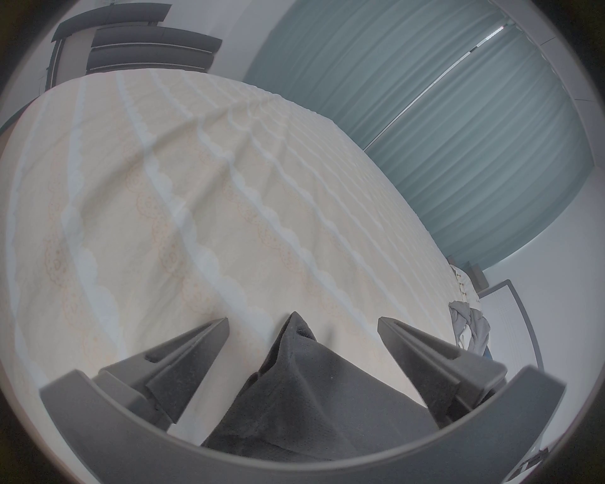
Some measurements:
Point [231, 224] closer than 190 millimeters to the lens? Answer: yep
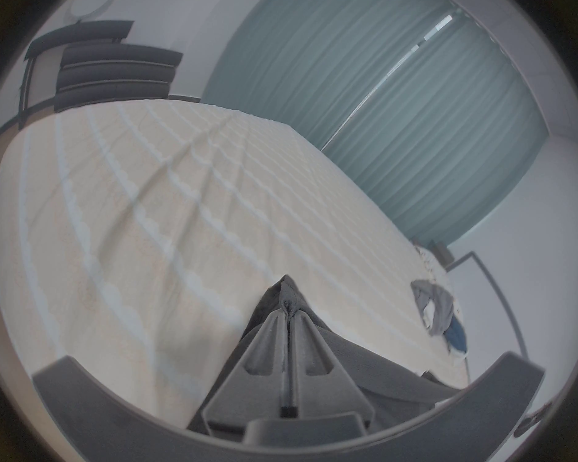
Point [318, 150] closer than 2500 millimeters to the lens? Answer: yep
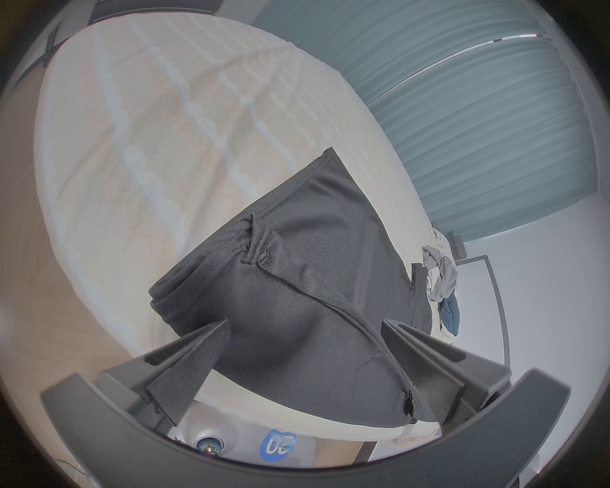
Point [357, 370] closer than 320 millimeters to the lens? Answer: yep
